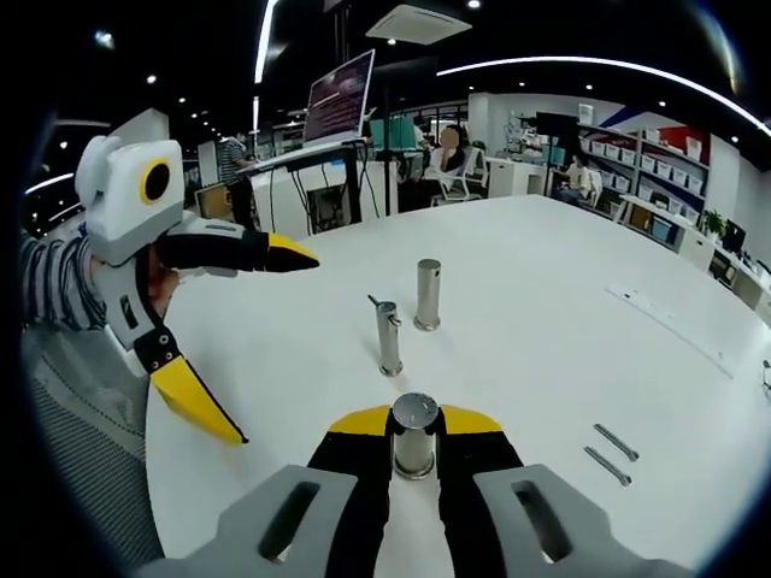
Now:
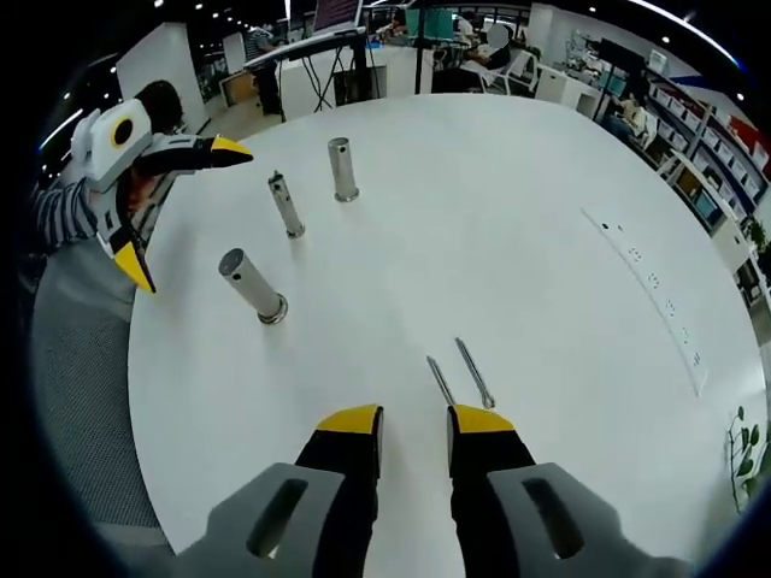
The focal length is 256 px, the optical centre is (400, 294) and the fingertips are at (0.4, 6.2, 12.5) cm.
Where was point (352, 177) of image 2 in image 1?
[436, 304]
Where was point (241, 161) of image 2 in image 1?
[304, 267]
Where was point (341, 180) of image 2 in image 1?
[426, 307]
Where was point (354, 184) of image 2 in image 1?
[436, 312]
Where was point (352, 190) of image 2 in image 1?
[434, 318]
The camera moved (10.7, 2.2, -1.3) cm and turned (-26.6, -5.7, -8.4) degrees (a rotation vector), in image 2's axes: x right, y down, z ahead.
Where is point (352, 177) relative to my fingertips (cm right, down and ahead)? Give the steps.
In image 1: (436, 304)
Lens distortion: small
Without the rotation = (436, 304) rotated by (26.6, 5.7, 8.4) degrees = (475, 186)
Disparity in x = 475 − 352 = 123 px
Pixels from centre = 475 − 400 = 75 px
Depth = (focal length × move right − pixels from centre × move ahead) / disparity = (256 × 10.7 − 75 × (-1.3)) / 123 = (2739.2 − (-97.5)) / 123 = 2836.7 / 123 = 23.1 cm
Right of the camera ≈ -4.8 cm
Down from the camera ≈ -11.6 cm
Offset = (right, down, depth) − fingertips = (-4.8, -11.6, 23.1) − (0.4, 6.2, 12.5) = (-5.2, -17.8, 10.6) cm
If I closed now, would that point be between the fingertips? no
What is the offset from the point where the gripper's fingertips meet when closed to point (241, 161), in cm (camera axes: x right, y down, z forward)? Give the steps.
In image 1: (304, 267)
Lens distortion: too large to triangulate
Depth ≈ 19.0 cm
Right of the camera ≈ -15.7 cm
Down from the camera ≈ -13.1 cm
Offset = (right, down, depth) − fingertips = (-15.7, -13.1, 19.0) − (0.4, 6.2, 12.5) = (-16.1, -19.3, 6.5) cm
If I closed now, would that point be between the fingertips? no
